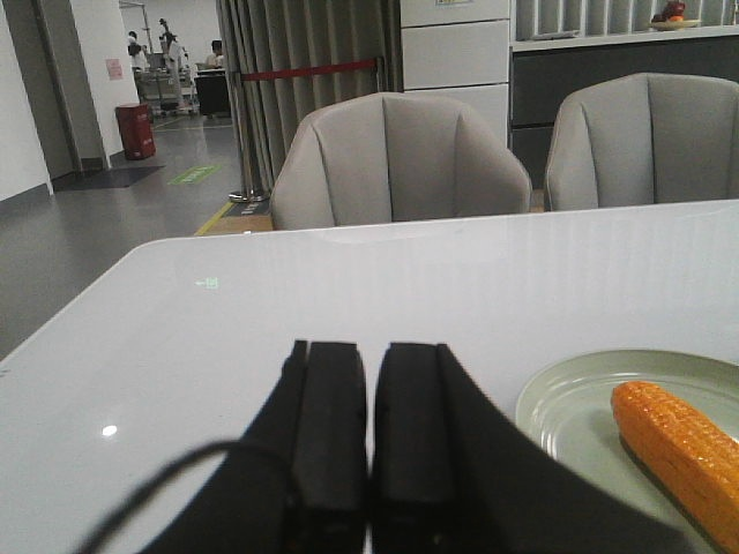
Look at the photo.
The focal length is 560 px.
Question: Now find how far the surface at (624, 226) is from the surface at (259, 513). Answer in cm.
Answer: about 79.9 centimeters

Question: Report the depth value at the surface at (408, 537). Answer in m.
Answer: about 0.077 meters

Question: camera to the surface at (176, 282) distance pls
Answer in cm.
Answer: about 71.4 centimeters

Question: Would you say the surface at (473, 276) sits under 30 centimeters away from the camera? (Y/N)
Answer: N

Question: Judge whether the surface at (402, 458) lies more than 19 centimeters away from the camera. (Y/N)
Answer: N

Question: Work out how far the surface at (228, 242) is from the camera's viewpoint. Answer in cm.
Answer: about 84.2 centimeters

